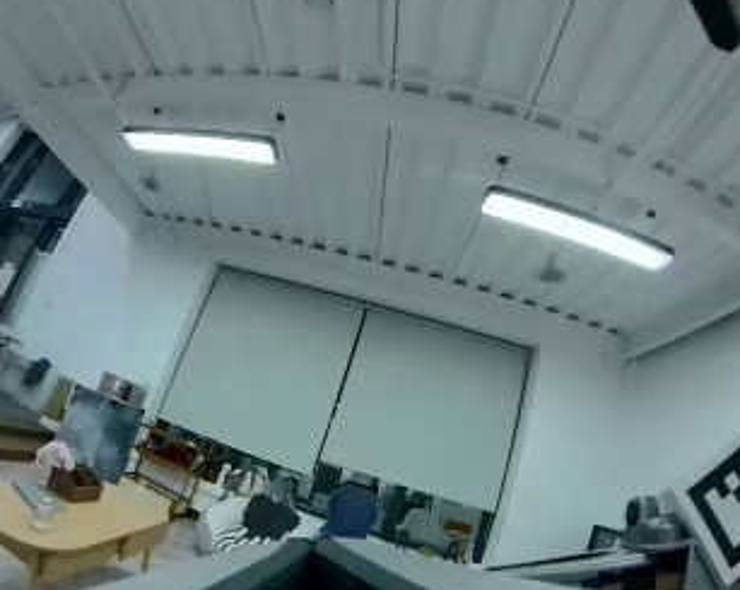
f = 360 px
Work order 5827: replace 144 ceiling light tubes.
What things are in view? Ceiling lights, blinds, wooden table, chairs, flowers, cushions, black-and-white marker
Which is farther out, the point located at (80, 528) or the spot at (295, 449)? Checking the point located at (80, 528) against the spot at (295, 449), the farther from the camera turns out to be the spot at (295, 449).
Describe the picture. A tilted view of a white room with a corrugated ceiling, two lit hanging lights, large lowered blinds, and a wooden table and chairs along the bottom.
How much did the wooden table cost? I can't tell the table's price from a photo.
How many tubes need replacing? The work order calls for 144 tubes to be replaced.
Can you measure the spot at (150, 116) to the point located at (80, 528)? Measured in 3D, the distance from the spot at (150, 116) to the point located at (80, 528) is 2.9 m.
